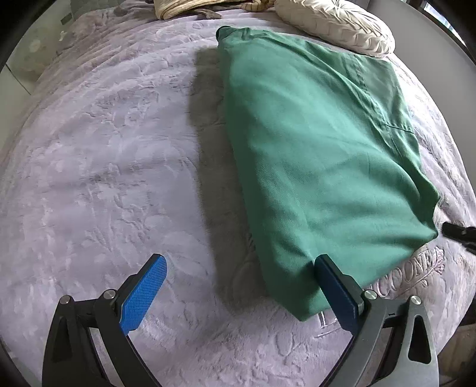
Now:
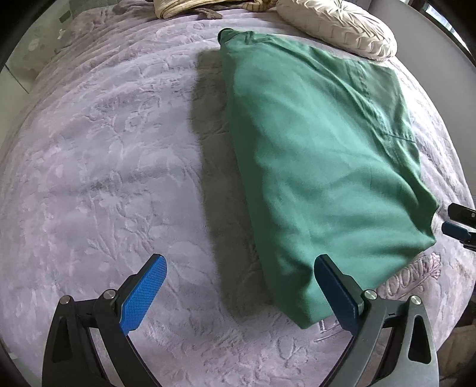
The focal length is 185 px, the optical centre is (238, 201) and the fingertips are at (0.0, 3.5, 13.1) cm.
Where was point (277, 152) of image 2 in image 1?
[272, 138]
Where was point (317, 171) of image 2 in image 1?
[313, 157]
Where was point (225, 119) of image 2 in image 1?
[221, 112]
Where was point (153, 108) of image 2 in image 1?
[152, 103]
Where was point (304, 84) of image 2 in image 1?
[299, 75]
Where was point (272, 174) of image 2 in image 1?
[267, 159]
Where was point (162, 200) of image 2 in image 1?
[158, 191]
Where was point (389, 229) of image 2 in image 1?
[390, 218]
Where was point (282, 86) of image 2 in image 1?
[277, 77]
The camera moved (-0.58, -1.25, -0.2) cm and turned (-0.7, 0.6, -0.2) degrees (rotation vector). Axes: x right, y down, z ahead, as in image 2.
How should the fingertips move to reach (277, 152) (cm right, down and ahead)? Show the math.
Same point in image 1: (272, 138)
Lens distortion: too large to triangulate
Depth ≈ 14.5 cm
Right of the camera ≈ 3.1 cm
Down from the camera ≈ -4.0 cm
From the fingertips = (right, down, depth) - fingertips = (3.1, -4.0, 14.5) - (0.0, 3.5, 13.1) = (3.1, -7.5, 1.4) cm
Is that point where the fingertips would close? no
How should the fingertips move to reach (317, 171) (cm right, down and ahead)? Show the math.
Same point in image 1: (313, 157)
Lens distortion: too large to triangulate
Depth ≈ 14.7 cm
Right of the camera ≈ 6.8 cm
Down from the camera ≈ -2.6 cm
From the fingertips = (right, down, depth) - fingertips = (6.8, -2.6, 14.7) - (0.0, 3.5, 13.1) = (6.8, -6.1, 1.6) cm
Is that point where the fingertips would close? no
